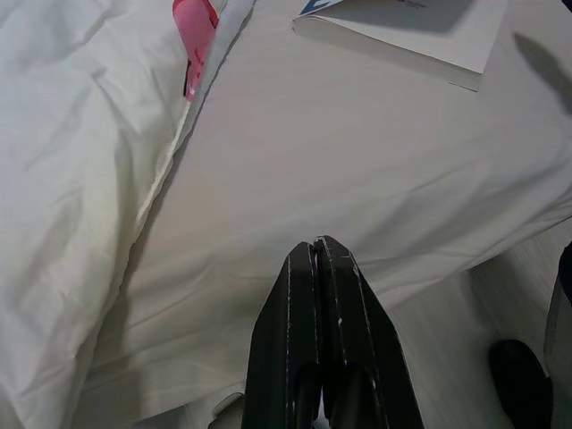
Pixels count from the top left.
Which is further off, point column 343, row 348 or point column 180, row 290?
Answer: point column 180, row 290
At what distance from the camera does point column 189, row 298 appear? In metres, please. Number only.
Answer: 0.193
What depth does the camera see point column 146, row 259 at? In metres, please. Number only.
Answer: 0.184
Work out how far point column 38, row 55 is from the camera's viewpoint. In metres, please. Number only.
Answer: 0.174
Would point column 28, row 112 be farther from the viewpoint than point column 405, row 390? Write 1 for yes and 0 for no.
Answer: 1
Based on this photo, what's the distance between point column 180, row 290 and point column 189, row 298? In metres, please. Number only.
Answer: 0.006
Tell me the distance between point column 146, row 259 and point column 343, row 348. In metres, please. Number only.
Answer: 0.144
